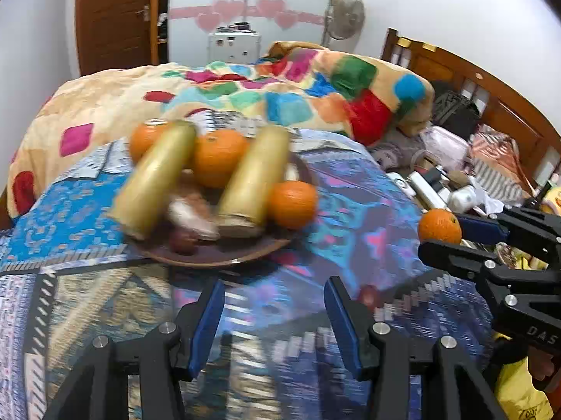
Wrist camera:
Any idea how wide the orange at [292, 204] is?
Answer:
3 centimetres.
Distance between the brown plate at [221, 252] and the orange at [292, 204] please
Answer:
6 centimetres.
